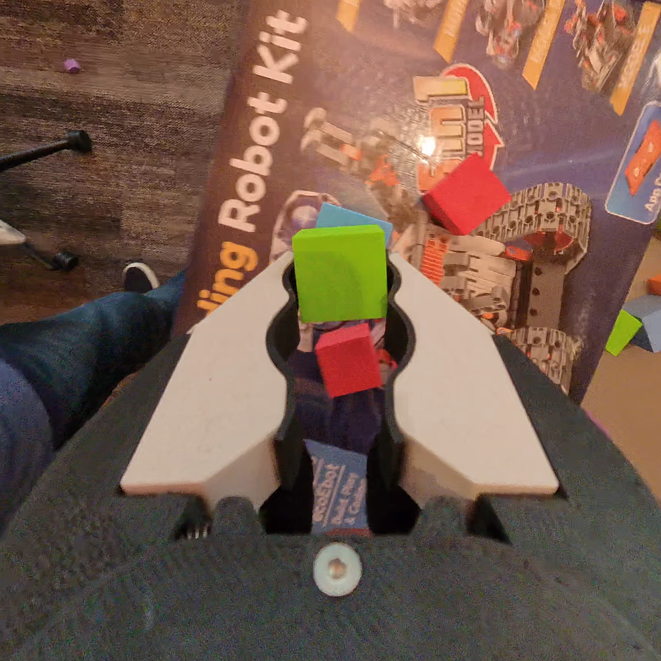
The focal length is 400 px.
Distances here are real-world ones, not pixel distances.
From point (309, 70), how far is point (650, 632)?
0.209m

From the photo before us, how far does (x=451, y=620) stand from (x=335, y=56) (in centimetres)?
20.5

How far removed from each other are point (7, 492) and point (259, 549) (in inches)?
20.78

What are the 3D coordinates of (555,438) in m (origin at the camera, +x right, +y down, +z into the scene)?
(0.039, 0.018, 0.071)

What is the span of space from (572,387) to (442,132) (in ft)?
0.487

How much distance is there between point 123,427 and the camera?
7.5 cm

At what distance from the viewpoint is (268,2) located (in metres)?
0.172

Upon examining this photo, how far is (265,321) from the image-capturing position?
97mm

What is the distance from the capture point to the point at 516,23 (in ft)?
0.549

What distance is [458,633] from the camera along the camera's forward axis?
0.156 feet

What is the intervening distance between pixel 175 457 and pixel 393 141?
17.0 centimetres

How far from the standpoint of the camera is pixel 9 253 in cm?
136.9

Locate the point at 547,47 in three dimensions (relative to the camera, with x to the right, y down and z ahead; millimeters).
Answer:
(101, -131, 169)

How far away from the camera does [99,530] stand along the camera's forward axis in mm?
61

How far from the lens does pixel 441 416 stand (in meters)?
0.075

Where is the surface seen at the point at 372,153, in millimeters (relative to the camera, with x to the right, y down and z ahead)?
(21, -87, 186)

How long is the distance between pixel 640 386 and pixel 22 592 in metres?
0.330

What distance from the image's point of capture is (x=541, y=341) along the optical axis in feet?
0.677
